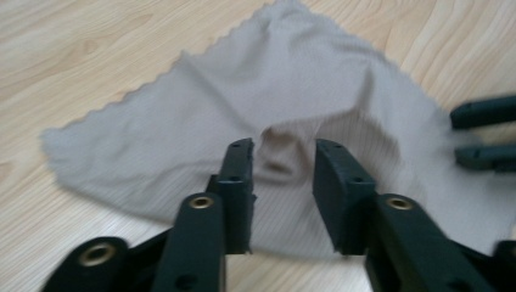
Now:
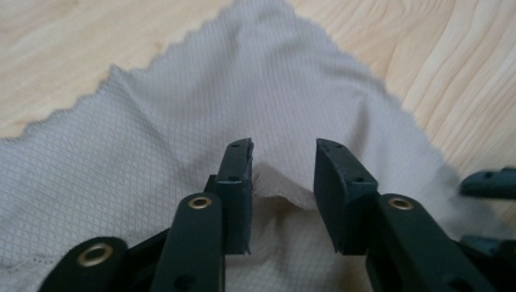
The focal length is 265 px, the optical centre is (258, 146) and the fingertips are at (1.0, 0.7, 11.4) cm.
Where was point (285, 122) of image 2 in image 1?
[308, 84]
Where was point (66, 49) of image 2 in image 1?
[146, 45]
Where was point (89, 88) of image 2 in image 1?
[165, 68]
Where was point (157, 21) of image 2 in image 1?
[208, 22]
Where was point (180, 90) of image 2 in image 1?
[229, 66]
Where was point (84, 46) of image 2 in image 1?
[159, 42]
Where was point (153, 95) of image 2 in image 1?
[211, 70]
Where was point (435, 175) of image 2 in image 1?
[431, 117]
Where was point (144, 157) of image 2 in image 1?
[208, 110]
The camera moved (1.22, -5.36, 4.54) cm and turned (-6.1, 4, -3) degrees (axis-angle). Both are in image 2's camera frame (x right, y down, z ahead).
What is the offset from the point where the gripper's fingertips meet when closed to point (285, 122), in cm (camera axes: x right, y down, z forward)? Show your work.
In image 1: (308, 84)
Lens distortion: small
With the camera's turn undone = (308, 84) rotated by (6.1, -4, 3) degrees = (294, 57)
Shift in y = 57 - 122 = -65 px
Pixels from centre = 57 - 146 = -89 px
Depth = (focal length · move down - pixels from centre · move ahead) / shift = (265 · (-5.36) - (-89) · 4.54) / (-65) = (-1420.4 - (-404.06)) / (-65) = -1016.34 / (-65) = 15.6 cm
Right of the camera = (x - centre x) · depth / focal length = (285 - 258) · 15.6 / 265 = 1.6 cm
Down from the camera = (y - centre y) · depth / focal length = (122 - 146) · 15.6 / 265 = -1.4 cm
From the fingertips = (right, down, depth) - fingertips = (1.6, -1.4, 15.6) - (1.0, 0.7, 11.4) = (0.6, -2.1, 4.2) cm
Between the fingers? no
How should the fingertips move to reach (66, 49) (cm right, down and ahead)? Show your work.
In image 1: (146, 45)
Lens distortion: small
With the camera's turn undone = (146, 45) rotated by (6.1, -4, 3) degrees = (124, 0)
Shift in x = 124 - 66 = 58 px
Pixels from centre = 124 - 258 = -134 px
Depth = (focal length · move right - pixels from centre · move ahead) / shift = (265 · 1.22 - (-134) · 4.54) / 58 = (323.3 - (-608.36)) / 58 = 931.66 / 58 = 16.1 cm
Right of the camera ≈ -11.8 cm
Down from the camera ≈ -6.0 cm
From the fingertips = (right, down, depth) - fingertips = (-11.8, -6.0, 16.1) - (1.0, 0.7, 11.4) = (-12.8, -6.7, 4.7) cm
Between the fingers? no
